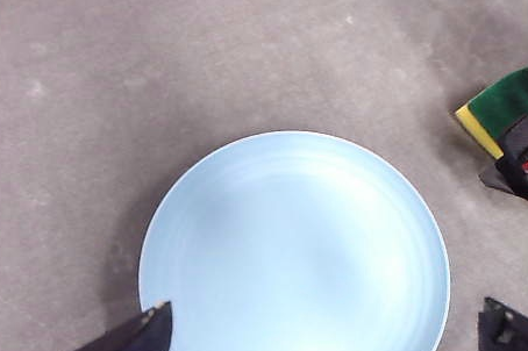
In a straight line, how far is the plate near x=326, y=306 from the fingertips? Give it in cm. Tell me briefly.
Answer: Close to 23.1 cm.
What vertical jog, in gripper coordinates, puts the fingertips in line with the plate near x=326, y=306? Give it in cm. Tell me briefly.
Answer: You'd move 11.5 cm down.
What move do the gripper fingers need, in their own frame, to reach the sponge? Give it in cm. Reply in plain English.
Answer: 14.2 cm to the right, 0.5 cm up and 29.3 cm forward to reach the sponge.
